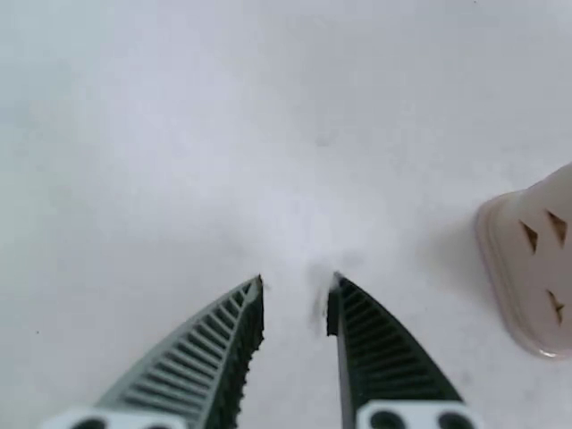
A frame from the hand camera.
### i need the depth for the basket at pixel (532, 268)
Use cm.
Roughly 15.8 cm.

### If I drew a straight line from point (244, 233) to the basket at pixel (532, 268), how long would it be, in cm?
Roughly 11.9 cm.

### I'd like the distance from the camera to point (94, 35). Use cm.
Roughly 21.2 cm.

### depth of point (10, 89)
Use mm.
Roughly 203 mm.

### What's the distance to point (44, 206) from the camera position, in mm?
Roughly 187 mm.

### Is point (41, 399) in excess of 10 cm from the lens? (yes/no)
Yes.

